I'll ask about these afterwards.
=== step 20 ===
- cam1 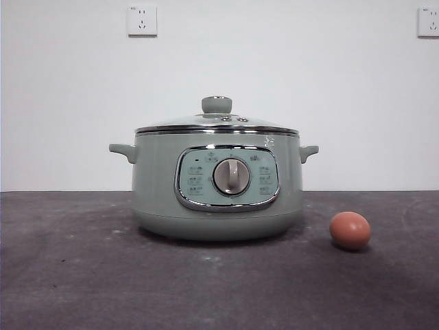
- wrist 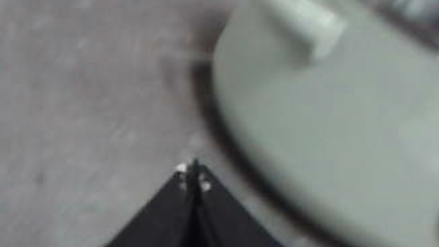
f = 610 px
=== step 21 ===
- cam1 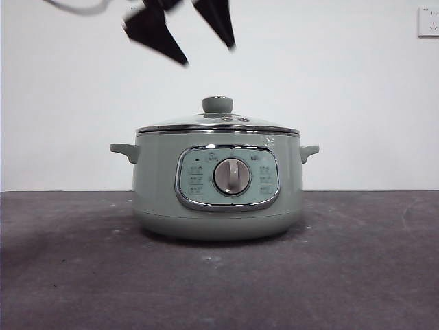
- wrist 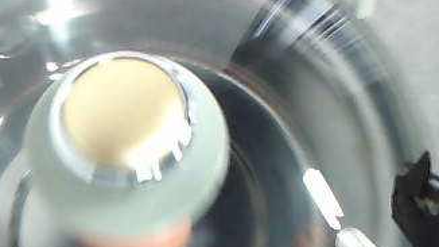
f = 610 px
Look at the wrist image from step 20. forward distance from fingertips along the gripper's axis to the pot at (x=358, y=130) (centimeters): 17.1
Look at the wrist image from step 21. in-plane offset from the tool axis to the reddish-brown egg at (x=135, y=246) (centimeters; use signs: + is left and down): +2.0, +5.9
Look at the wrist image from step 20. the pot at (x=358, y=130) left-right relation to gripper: right
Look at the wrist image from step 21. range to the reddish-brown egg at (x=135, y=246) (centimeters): 20.8
